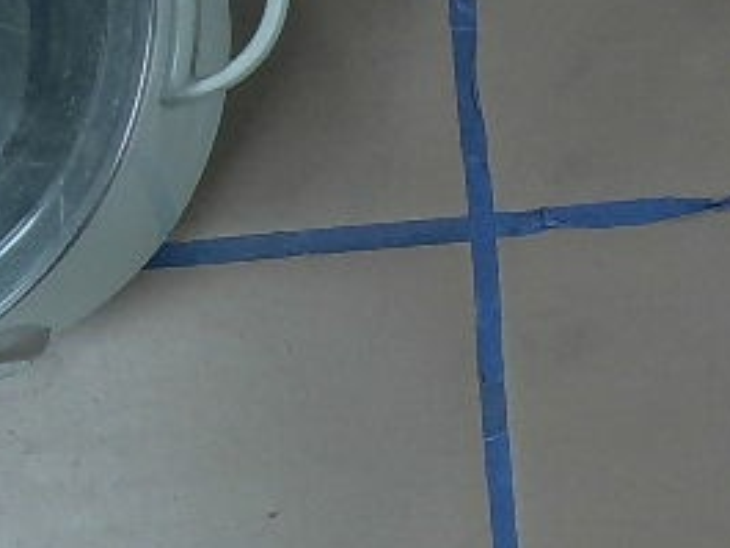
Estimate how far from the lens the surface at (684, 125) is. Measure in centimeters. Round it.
Approximately 49 cm.

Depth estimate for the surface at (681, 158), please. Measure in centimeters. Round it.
Approximately 49 cm.

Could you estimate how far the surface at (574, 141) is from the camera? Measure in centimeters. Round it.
Approximately 50 cm.

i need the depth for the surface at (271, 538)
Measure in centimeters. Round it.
Approximately 51 cm.

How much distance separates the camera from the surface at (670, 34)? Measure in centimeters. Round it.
Approximately 49 cm.

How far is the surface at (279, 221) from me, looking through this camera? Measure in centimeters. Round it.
Approximately 51 cm.

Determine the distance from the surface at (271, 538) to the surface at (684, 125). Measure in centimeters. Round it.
Approximately 23 cm.

